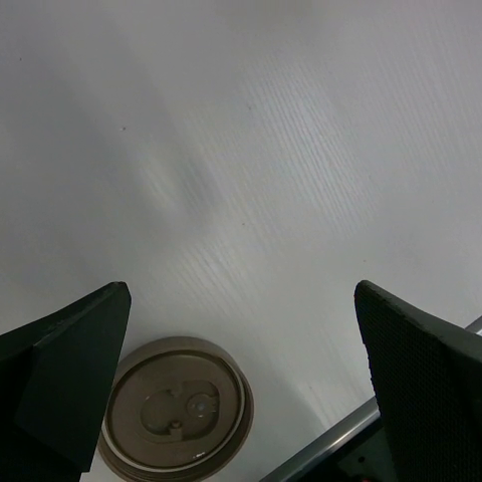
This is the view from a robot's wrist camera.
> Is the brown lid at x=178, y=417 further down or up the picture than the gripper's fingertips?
down
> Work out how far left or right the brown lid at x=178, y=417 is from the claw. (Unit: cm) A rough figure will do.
left by 5
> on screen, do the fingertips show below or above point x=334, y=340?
above
